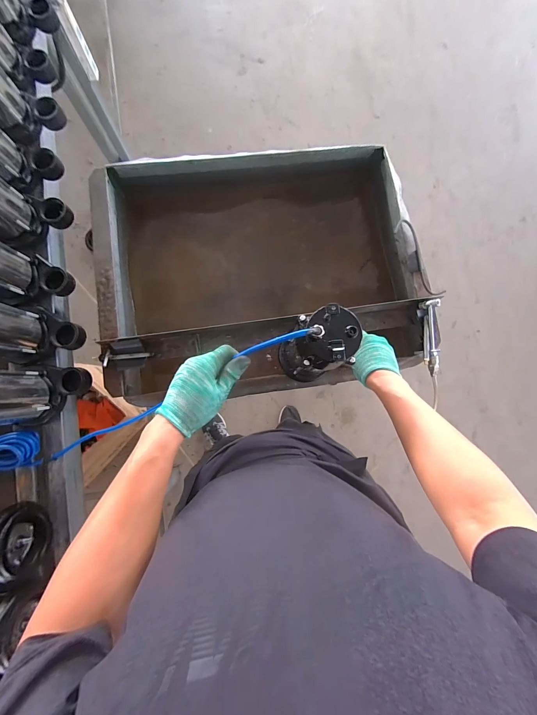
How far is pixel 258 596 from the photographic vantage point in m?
0.206

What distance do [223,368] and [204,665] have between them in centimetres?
28.4

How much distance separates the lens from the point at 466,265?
64.14 inches

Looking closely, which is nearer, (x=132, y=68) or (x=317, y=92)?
(x=132, y=68)

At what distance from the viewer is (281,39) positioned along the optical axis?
5.489 feet

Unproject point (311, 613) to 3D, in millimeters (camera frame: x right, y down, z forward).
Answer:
(29, 172, 190)

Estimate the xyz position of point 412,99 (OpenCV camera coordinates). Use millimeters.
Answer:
(840, -1509, 1648)

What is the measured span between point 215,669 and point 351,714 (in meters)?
0.078

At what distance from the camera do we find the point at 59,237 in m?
0.672

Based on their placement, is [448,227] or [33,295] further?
[448,227]

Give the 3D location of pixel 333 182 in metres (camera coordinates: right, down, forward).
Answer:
(0.182, -0.493, 0.793)

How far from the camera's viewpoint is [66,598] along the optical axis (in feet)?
0.922

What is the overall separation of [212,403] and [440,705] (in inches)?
12.13

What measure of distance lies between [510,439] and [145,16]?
10.597 feet

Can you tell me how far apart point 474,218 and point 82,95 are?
2.007 metres

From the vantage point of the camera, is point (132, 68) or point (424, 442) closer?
point (424, 442)

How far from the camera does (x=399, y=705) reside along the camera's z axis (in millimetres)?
140

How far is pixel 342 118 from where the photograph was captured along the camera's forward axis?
166.2cm

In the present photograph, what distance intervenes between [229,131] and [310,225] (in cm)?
124.6

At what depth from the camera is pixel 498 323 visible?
1.565 m

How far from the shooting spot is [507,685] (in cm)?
14.5

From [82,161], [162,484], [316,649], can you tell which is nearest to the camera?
[316,649]

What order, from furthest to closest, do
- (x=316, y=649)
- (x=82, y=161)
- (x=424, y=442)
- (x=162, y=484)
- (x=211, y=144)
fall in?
(x=211, y=144) > (x=82, y=161) > (x=424, y=442) > (x=162, y=484) > (x=316, y=649)
